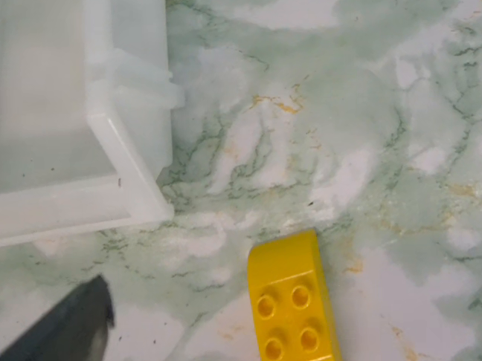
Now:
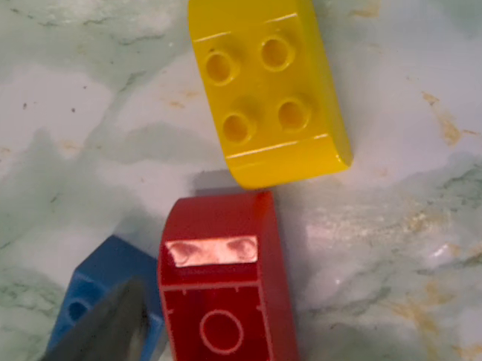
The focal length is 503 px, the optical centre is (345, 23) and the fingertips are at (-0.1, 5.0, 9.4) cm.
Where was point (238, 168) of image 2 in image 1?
out of view
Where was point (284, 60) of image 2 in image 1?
[305, 302]
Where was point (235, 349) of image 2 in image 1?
out of view
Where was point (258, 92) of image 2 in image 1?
[288, 324]
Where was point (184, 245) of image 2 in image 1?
out of view
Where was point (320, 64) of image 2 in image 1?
[326, 305]
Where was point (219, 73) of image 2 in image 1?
[265, 310]
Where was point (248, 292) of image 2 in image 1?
out of view
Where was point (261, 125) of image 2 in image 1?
[289, 348]
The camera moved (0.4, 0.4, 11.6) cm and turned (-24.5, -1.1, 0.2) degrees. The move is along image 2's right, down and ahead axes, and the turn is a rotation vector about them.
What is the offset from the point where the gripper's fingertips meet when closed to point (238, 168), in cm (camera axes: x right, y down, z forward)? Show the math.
Match in image 1: out of view, so can't triangulate
Depth by eye ≈ 14.1 cm
Right of the camera ≈ -3.0 cm
Down from the camera ≈ 3.8 cm
From the fingertips = (right, down, depth) - fingertips = (-3.0, 3.8, 14.1) - (-0.1, 5.0, 9.4) = (-2.9, -1.2, 4.7) cm
If I closed now, would that point be between the fingertips? no
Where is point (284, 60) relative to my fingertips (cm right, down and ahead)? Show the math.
Match in image 1: (305, 302)
Lens distortion: small
Without the rotation = (305, 302) rotated by (24.5, 1.1, -0.2) degrees = (320, 63)
Disparity in x = 320 - 284 = 36 px
Pixels from centre = 320 - 345 = -25 px
Depth = (focal length × move right - pixels from centre × move ahead) / disparity = (503 × 0.4 - (-25) × 11.6) / 36 = (201.2 - (-290)) / 36 = 491.2 / 36 = 13.6 cm
Right of the camera = (x - centre x) × depth / focal length = (284 - 345) × 13.6 / 503 = -1.6 cm
Down from the camera = (y - centre y) × depth / focal length = (60 - 23) × 13.6 / 503 = 1.0 cm
From the fingertips = (right, down, depth) - fingertips = (-1.6, 1.0, 13.6) - (-0.1, 5.0, 9.4) = (-1.5, -4.0, 4.2) cm
If I closed now, would that point be between the fingertips? no
